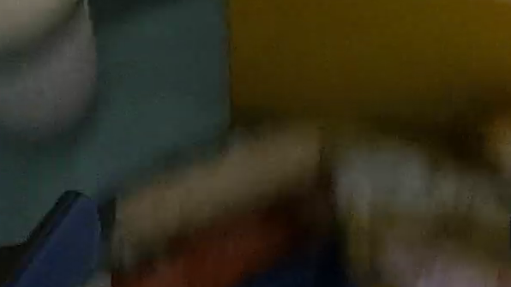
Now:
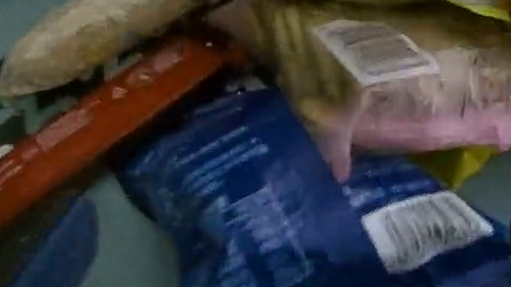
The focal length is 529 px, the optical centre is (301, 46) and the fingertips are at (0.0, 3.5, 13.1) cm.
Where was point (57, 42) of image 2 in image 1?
[163, 215]
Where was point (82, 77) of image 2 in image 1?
[177, 237]
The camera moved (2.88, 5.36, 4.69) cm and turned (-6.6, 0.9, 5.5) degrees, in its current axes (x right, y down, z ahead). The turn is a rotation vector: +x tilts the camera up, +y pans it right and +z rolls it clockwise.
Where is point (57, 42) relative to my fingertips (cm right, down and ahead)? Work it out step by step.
Match in image 1: (163, 215)
Lens distortion: too large to triangulate
Estimated depth: about 16.9 cm
Right of the camera: about -8.4 cm
Down from the camera: about -0.2 cm
From the fingertips = (right, down, depth) - fingertips = (-8.4, -0.2, 16.9) - (0.0, 3.5, 13.1) = (-8.4, -3.7, 3.8) cm
Between the fingers? no
